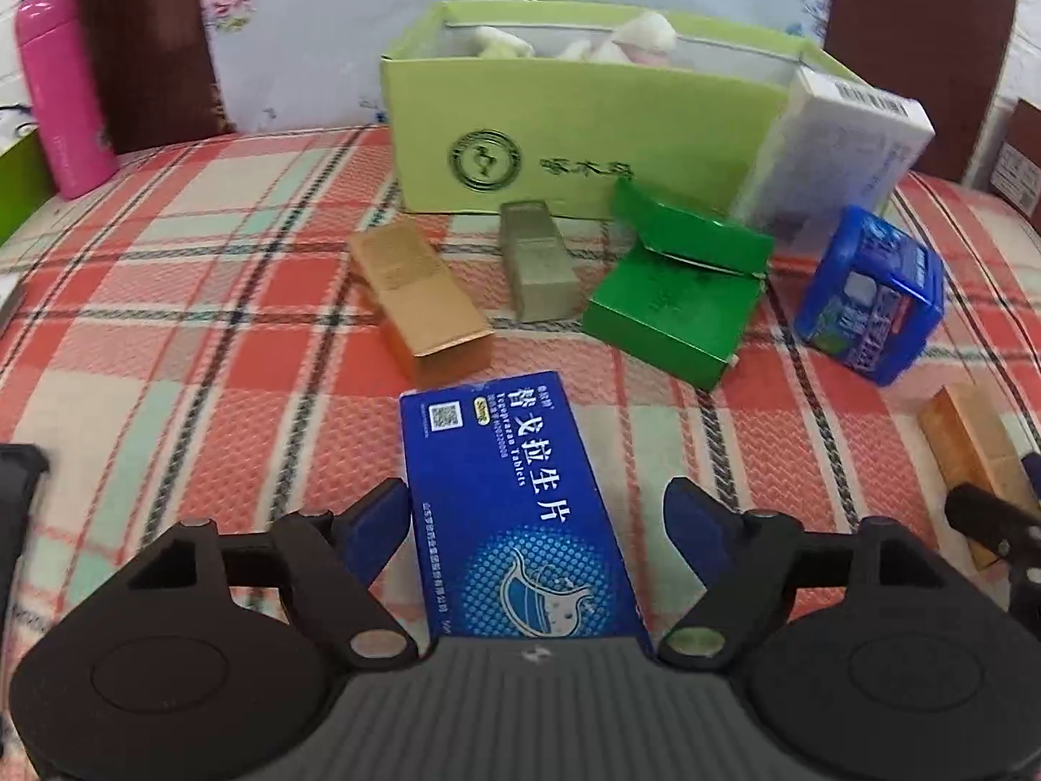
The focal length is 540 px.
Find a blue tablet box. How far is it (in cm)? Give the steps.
Position in the image: (515, 518)
Endpoints: (414, 534), (604, 504)
Apparent size = √((604 − 414)² + (534 − 504)²) = 192 px
Physical size ≈ 5.0 cm
Distance from the camera = focal length × physical size / apparent size = 540 × 5.0 / 192 = 14.1 cm
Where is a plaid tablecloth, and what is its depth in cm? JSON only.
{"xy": [203, 330], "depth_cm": 21.6}
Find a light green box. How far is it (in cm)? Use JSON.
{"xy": [580, 141], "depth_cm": 24.3}
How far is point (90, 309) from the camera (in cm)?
22.1
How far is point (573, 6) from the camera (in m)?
0.318
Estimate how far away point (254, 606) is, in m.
0.134
